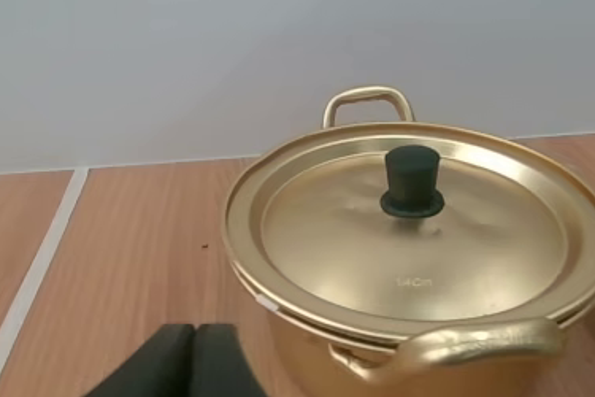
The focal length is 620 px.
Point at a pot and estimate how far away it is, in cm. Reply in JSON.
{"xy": [426, 294], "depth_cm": 23.2}
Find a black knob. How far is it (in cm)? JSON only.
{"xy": [411, 181], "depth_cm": 26.1}
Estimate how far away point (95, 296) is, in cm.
35.5
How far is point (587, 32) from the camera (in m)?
0.443
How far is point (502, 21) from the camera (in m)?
0.439
